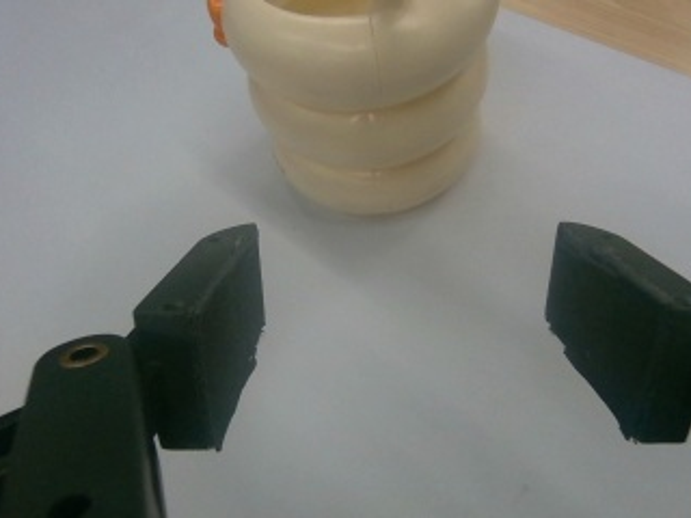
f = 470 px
(1) If I drew a straight line from the spot at pixel <471, 193> to the spot at pixel <70, 182>, how long would it be?
(A) 39.8 centimeters
(B) 6.5 centimeters
(C) 11.9 centimeters
(D) 21.7 centimeters
Solution: D
(2) For this photo, is the spot at pixel <471, 193> or the spot at pixel <355, 147> closer to the camera?
(A) the spot at pixel <355, 147>
(B) the spot at pixel <471, 193>
Solution: A
(3) Pick the nearer of the spot at pixel <70, 182> and the spot at pixel <476, 378>.
(A) the spot at pixel <476, 378>
(B) the spot at pixel <70, 182>
Solution: A
(4) Estimate the distance between the camera and the spot at pixel <473, 199>.
(A) 22.3 centimeters
(B) 46.9 centimeters
Solution: A
(5) Depth to the spot at pixel <564, 117>, please.
(A) 24.1 centimeters
(B) 11.8 centimeters
Solution: A
(6) What's the straight distance from the spot at pixel <355, 147> over to the spot at pixel <473, 199>?
(A) 16.0 centimeters
(B) 34.5 centimeters
(C) 7.4 centimeters
(D) 3.4 centimeters
Solution: C
(7) Find the distance between the spot at pixel <46, 337> and the camera.
(A) 35.6 centimeters
(B) 22.0 centimeters
(C) 13.5 centimeters
Solution: B
(8) I need the actual distance from the spot at pixel <564, 117> to the spot at pixel <476, 378>, not the on-screen one.
(A) 57.7 centimeters
(B) 23.5 centimeters
(C) 15.0 centimeters
(D) 36.8 centimeters
Solution: C
